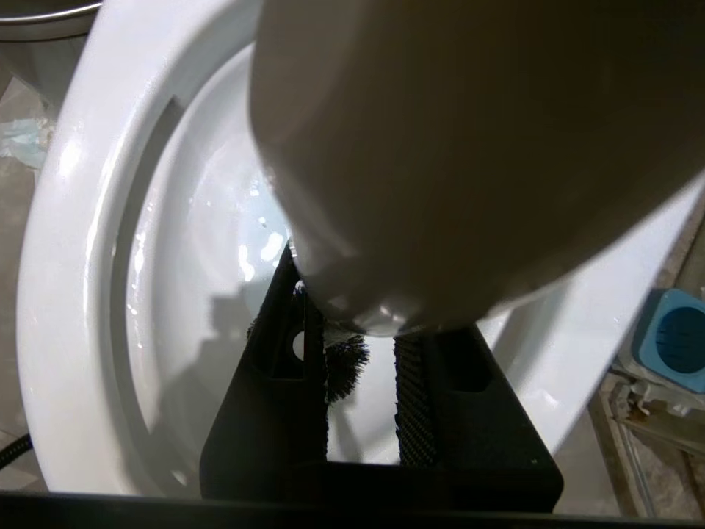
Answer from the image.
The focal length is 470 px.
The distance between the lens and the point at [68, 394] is 24.8 centimeters.
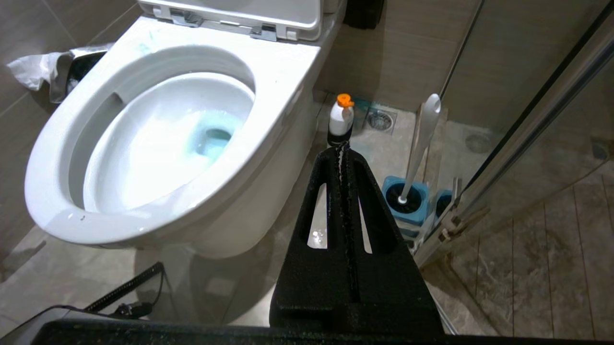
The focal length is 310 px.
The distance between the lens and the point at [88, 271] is 77.3 centimeters.
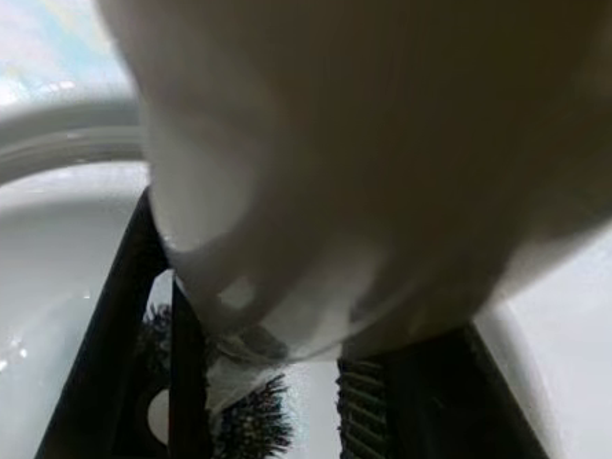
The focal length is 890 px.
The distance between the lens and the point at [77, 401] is 8.7 centimeters.
